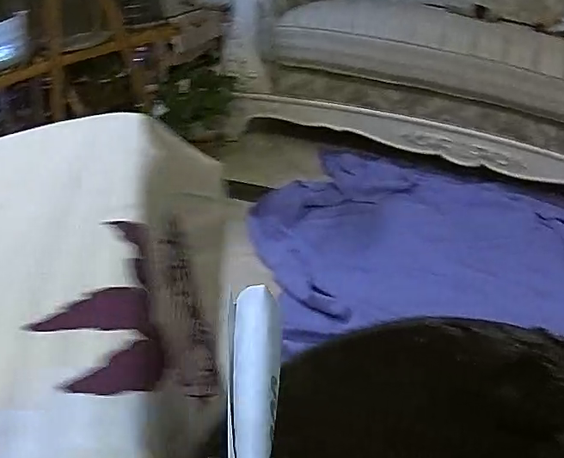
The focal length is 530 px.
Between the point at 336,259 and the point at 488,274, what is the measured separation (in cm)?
37.5

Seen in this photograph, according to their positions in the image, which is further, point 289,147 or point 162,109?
point 289,147

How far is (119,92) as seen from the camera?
1.546 m

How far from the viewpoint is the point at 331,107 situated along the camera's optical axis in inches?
66.29

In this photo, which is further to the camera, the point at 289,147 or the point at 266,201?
the point at 289,147

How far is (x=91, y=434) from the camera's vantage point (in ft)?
0.528

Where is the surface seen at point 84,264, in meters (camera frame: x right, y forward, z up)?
(-0.094, 0.243, -0.015)

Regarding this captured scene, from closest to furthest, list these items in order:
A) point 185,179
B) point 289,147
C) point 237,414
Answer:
point 237,414 → point 185,179 → point 289,147

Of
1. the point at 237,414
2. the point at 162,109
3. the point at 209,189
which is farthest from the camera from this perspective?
the point at 162,109

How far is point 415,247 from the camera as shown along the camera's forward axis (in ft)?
4.289

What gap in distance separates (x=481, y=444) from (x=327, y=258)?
0.970m

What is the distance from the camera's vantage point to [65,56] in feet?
4.210

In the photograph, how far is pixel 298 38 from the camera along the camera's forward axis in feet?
5.260

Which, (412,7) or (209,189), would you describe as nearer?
(209,189)

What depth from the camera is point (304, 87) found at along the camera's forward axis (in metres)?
1.701

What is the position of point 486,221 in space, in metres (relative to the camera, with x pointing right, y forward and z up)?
(0.565, 1.406, 0.040)

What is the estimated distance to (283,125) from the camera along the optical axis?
193.9 cm

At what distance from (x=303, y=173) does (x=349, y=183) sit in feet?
0.516

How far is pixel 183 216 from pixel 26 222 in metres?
0.153

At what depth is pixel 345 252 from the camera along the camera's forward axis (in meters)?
1.299

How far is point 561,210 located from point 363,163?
2.094 ft

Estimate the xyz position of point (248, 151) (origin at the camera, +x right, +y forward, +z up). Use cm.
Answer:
(-11.0, 180.9, 26.7)

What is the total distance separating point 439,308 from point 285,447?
0.916m
